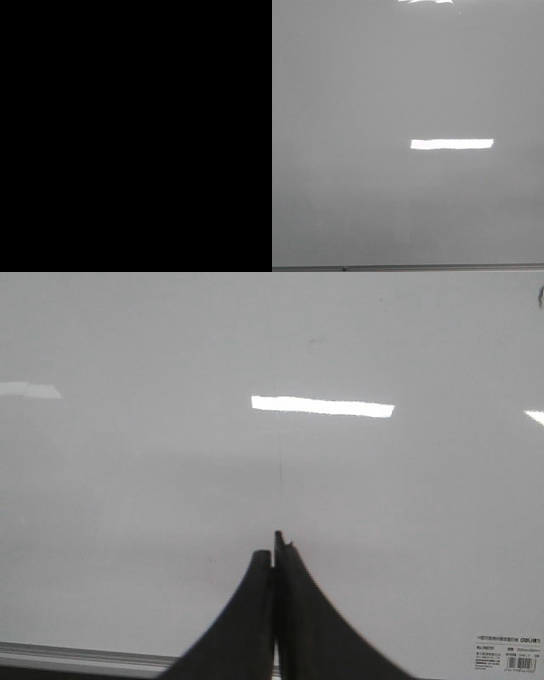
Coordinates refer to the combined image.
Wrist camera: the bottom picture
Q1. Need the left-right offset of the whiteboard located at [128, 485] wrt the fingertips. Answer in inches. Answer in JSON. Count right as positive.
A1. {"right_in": -4.3}

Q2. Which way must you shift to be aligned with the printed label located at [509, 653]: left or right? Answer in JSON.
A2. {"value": "right"}

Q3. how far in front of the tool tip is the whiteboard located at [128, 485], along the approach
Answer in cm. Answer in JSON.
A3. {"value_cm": 18.9}

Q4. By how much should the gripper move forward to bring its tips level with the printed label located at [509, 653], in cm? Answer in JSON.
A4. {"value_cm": 14.9}

